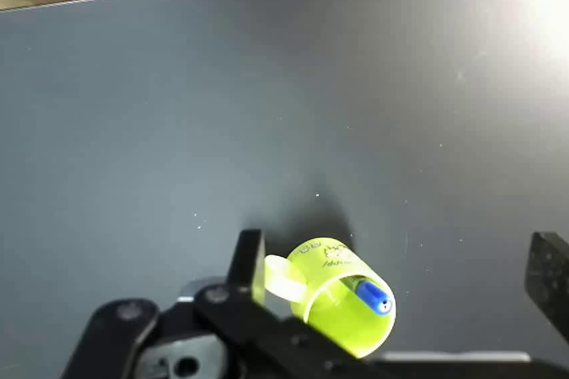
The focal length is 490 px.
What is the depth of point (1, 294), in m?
0.434
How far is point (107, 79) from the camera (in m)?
0.415
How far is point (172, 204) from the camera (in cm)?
45.7
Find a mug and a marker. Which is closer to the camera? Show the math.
Mug: pixel (305, 274), depth ≈ 45.1 cm
Marker: pixel (365, 288), depth ≈ 40.5 cm
Comparison: 40.5 < 45.1
Closer to the camera: marker
